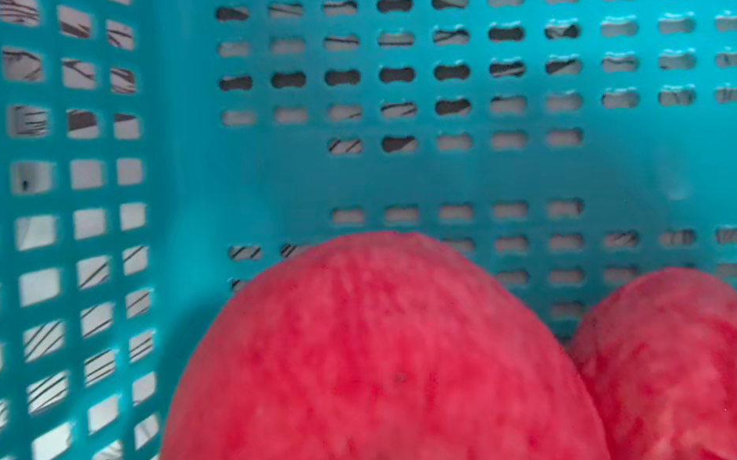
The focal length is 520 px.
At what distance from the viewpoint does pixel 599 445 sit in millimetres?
71

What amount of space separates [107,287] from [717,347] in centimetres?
13.0

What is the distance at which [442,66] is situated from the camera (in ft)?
0.464

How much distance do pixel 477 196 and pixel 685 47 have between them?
67 mm

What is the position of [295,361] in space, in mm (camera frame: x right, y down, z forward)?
(-9, 14, 65)

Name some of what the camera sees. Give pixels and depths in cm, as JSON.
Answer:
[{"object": "bare red-pink apple", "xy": [387, 433], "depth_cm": 6.2}]

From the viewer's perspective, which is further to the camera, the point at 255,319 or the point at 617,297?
the point at 617,297

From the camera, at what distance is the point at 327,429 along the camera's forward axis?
62mm

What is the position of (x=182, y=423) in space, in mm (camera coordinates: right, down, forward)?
(-23, 22, 68)

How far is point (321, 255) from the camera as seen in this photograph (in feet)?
0.250

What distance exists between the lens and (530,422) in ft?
0.212

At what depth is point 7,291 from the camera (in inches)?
4.21

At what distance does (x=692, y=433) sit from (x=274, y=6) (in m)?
0.131

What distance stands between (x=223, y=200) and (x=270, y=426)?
95 millimetres

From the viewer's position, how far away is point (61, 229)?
0.118 metres

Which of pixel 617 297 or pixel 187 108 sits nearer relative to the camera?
pixel 617 297

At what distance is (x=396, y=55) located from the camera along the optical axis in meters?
0.140

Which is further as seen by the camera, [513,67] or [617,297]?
[513,67]
